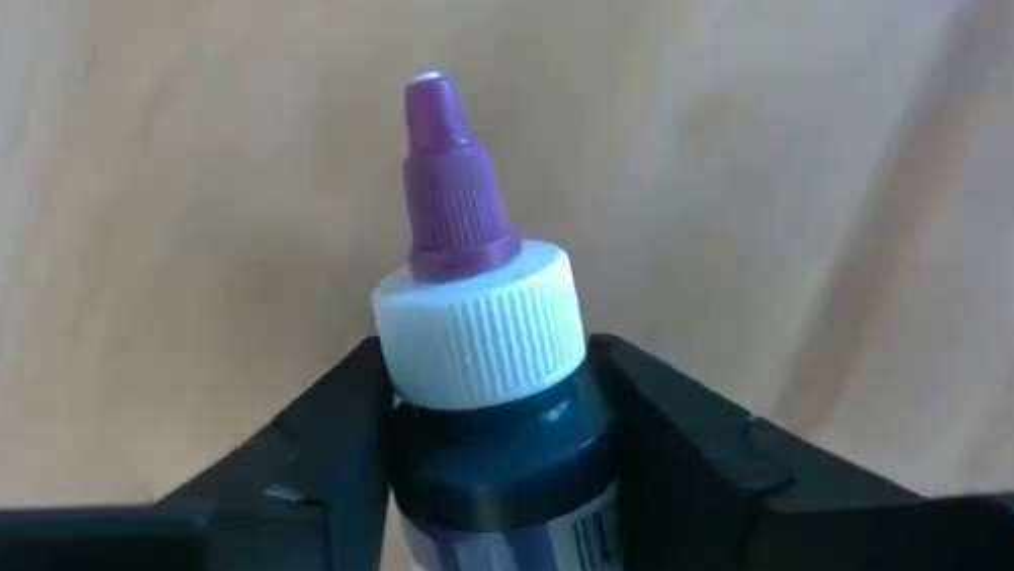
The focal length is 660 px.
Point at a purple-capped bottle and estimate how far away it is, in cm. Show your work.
Pixel: (476, 327)
Opposite edges: (387, 365), (584, 343)
Apparent span = sqrt((584 - 387)^2 + (365 - 343)^2) = 198 px
Actual span ≈ 2.6 cm
Distance = focal length * actual span / apparent span = 660 * 2.6 / 198 = 8.7 cm
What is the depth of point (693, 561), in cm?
7.2
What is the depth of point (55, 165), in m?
0.107
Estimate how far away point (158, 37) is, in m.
0.105
